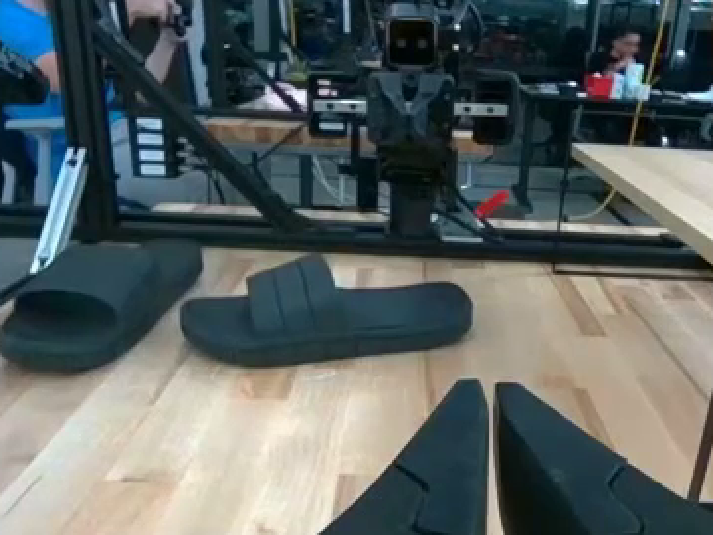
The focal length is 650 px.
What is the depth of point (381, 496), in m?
0.066
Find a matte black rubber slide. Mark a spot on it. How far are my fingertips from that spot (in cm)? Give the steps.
Where the fingertips would meet: pixel (506, 405), depth ≈ 10.9 cm
Matte black rubber slide: pixel (302, 321), depth ≈ 49.1 cm
Forward = object depth - fingertip depth = 49.1 - 10.9 = 38.2 cm
Right of the fingertips ≈ -11.8 cm
Down from the fingertips ≈ 0.2 cm
Distance = √(forward² + right² + down²) = √(38.2² + (-11.8)² + 0.2²) = 40.0 cm
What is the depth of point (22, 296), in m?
0.484
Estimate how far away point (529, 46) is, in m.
4.461
